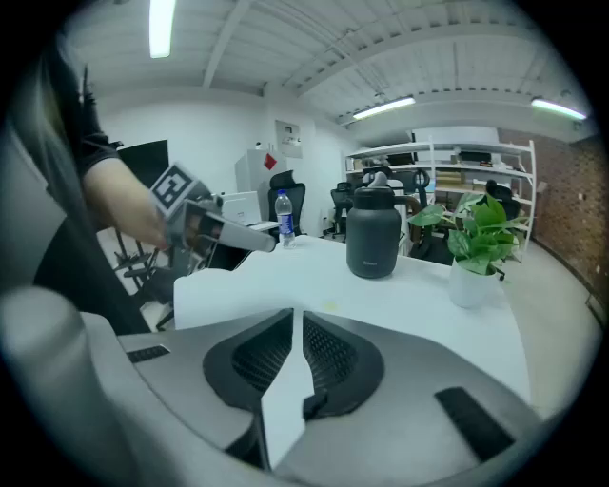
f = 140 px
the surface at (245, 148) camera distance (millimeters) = 1714
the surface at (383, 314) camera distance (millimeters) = 224
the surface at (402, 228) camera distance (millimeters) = 1211
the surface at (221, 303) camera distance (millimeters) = 285
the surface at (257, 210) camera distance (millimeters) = 1101
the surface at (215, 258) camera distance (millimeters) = 211
